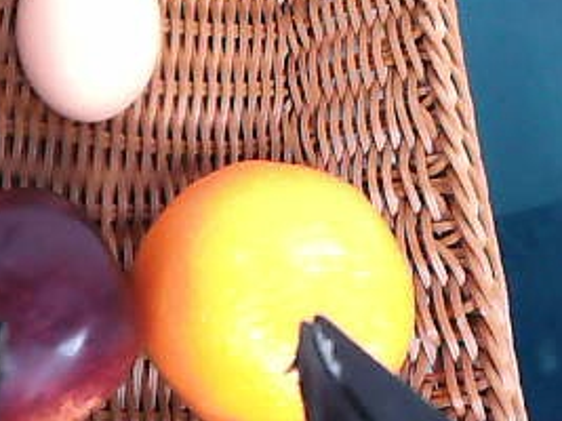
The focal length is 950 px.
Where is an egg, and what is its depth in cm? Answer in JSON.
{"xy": [89, 15], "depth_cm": 27.6}
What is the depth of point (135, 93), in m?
0.284
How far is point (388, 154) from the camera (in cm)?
30.3
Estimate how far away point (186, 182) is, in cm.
31.4
